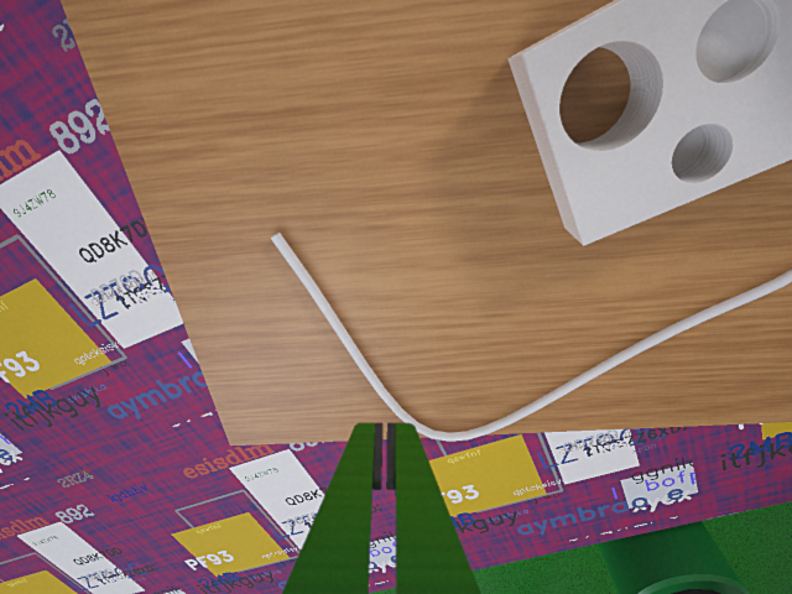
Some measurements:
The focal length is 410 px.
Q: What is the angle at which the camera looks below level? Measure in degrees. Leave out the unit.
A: 63
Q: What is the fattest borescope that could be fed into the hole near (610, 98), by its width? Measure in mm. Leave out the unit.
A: 38
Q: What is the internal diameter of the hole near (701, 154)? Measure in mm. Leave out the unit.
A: 23
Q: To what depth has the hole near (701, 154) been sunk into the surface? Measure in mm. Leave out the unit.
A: 18
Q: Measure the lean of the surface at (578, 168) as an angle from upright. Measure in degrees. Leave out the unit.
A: 90
